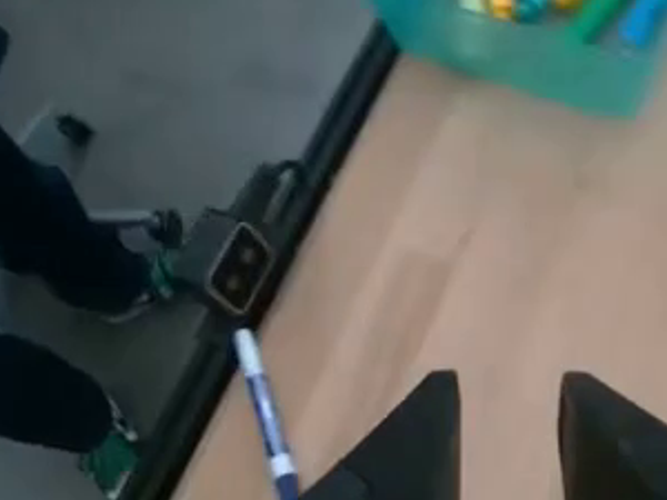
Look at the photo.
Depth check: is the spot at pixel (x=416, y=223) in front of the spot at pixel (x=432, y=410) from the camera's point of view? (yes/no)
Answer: No
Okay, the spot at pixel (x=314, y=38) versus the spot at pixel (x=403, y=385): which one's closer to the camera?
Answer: spot at pixel (x=403, y=385)
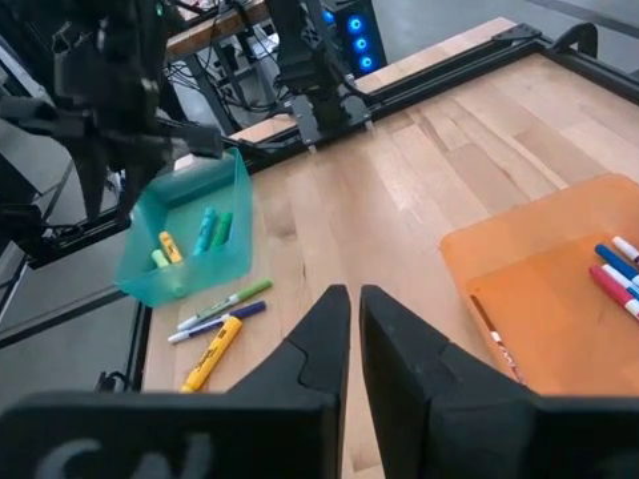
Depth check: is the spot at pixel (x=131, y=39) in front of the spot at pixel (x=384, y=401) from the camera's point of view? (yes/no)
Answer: No
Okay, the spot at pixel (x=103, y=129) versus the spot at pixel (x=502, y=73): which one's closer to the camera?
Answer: spot at pixel (x=103, y=129)
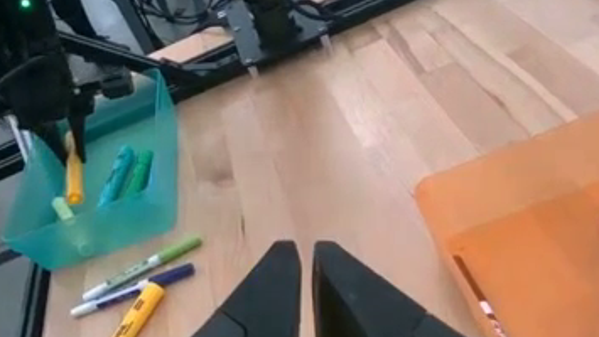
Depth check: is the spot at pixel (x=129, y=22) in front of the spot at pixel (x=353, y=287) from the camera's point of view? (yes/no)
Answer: No
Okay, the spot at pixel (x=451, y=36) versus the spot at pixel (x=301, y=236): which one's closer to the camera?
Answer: spot at pixel (x=301, y=236)
